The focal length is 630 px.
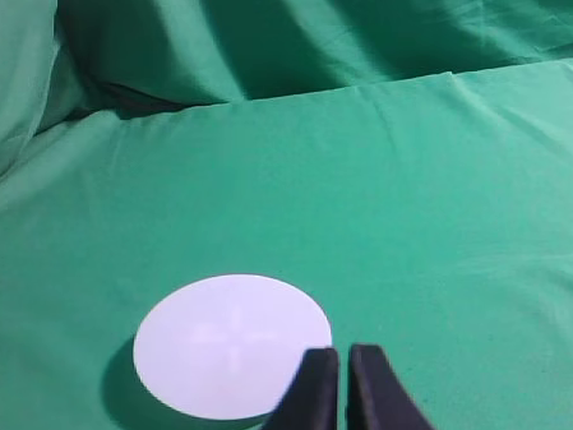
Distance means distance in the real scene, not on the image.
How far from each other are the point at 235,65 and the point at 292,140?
0.164 metres

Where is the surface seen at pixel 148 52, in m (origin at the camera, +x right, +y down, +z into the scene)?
(-0.149, -0.177, 0.707)

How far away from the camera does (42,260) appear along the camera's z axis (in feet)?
1.656

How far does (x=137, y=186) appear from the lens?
0.591m

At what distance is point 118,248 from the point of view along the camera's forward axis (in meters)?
0.508

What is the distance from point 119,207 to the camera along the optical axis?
563 millimetres

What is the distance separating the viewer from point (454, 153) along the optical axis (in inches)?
22.35

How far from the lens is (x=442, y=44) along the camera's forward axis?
74.9 cm

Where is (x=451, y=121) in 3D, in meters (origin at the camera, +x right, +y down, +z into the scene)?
(0.166, -0.094, 0.624)

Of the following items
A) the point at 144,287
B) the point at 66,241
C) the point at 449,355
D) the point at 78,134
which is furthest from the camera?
the point at 78,134

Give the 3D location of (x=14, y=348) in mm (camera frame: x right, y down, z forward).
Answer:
(-174, 87, 421)

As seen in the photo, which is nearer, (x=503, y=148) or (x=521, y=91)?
(x=503, y=148)

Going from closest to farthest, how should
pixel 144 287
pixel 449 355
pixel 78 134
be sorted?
pixel 449 355
pixel 144 287
pixel 78 134

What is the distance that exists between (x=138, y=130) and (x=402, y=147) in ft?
0.962

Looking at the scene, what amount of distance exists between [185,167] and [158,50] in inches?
6.54

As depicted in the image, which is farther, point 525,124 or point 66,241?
point 525,124

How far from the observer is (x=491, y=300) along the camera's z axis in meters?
0.395

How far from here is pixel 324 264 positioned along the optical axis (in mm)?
453

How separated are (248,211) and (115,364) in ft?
0.593

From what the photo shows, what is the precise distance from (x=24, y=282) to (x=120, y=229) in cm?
8.4

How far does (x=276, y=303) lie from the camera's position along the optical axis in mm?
413

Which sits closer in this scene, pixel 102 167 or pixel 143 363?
pixel 143 363

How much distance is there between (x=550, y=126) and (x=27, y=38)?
51.1 cm
